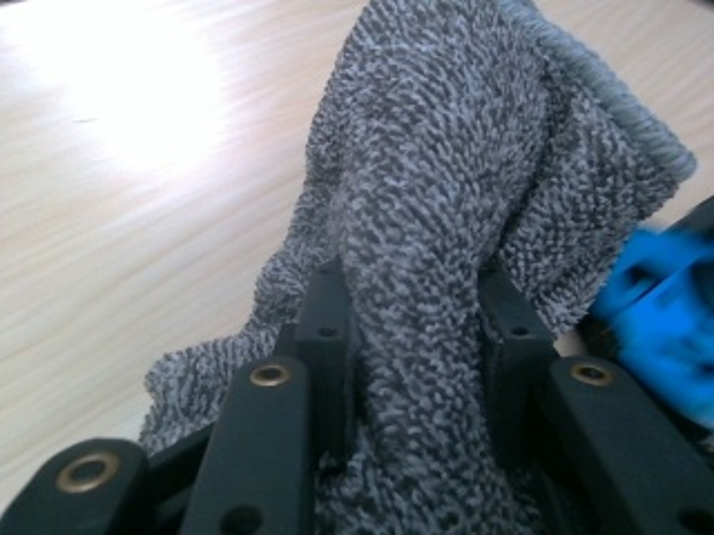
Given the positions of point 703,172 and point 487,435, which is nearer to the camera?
point 487,435

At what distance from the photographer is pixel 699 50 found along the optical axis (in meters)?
0.365

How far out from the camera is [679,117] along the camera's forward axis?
1.010 feet

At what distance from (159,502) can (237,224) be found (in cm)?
16.6

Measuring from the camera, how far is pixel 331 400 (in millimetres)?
74

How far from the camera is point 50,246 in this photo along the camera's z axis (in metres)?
0.200

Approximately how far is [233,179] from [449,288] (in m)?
0.177

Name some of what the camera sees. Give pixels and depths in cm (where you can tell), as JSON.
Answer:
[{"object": "car", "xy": [710, 324], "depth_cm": 13.2}, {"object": "grey knitted cloth", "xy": [442, 190]}]

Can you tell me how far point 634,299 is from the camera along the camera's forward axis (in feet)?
0.449

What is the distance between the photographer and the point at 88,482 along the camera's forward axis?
5.4 centimetres

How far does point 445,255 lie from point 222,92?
0.231 metres

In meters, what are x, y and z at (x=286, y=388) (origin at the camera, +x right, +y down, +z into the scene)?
(-0.010, 0.017, 0.067)

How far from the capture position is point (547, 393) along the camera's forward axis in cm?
7.0

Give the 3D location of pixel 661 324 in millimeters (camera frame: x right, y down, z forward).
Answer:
(83, 15, 131)

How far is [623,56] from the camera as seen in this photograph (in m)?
0.345

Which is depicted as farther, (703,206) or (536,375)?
(703,206)

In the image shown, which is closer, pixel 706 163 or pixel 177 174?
pixel 177 174

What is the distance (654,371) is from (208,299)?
15.4 cm
